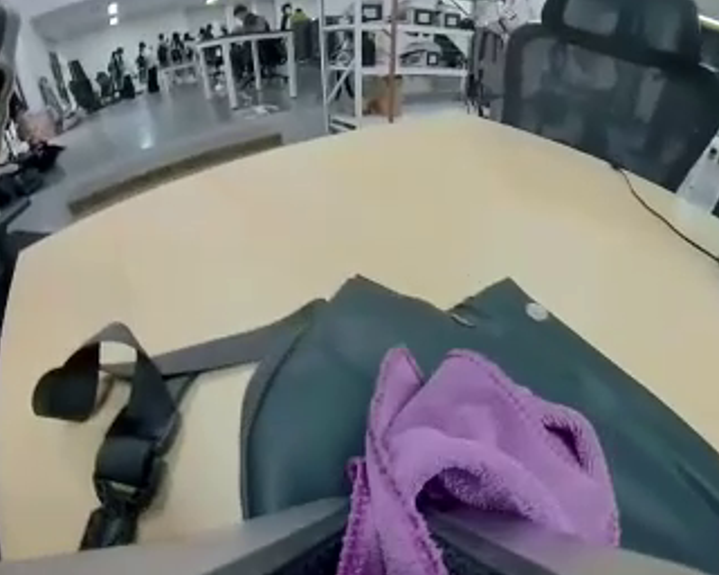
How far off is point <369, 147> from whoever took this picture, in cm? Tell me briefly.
That's 61.2 cm.

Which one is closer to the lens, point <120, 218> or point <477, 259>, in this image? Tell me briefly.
The nearer one is point <477, 259>.

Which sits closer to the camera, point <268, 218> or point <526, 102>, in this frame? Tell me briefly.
That's point <268, 218>.

